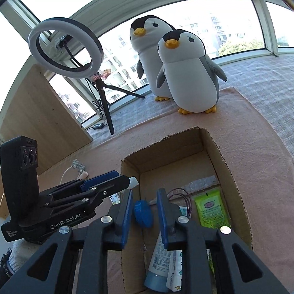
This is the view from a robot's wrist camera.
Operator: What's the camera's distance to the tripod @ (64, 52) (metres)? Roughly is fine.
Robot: ~0.33 m
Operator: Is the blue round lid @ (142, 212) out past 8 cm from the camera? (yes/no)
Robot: yes
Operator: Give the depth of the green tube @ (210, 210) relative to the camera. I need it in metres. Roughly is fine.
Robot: ~0.19 m
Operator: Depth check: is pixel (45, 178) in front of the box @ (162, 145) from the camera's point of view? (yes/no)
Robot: no
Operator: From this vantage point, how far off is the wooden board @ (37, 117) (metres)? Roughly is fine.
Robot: ~0.46 m
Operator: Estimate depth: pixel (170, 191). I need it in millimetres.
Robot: ~248 mm
